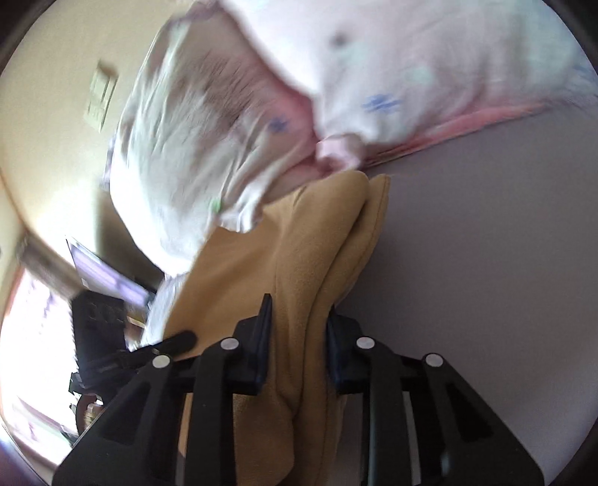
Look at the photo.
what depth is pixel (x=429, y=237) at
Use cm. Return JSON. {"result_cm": 15.6}
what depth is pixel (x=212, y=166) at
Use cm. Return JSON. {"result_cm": 25.7}
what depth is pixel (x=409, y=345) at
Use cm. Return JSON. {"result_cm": 12.5}
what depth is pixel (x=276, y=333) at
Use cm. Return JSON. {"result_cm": 9.6}
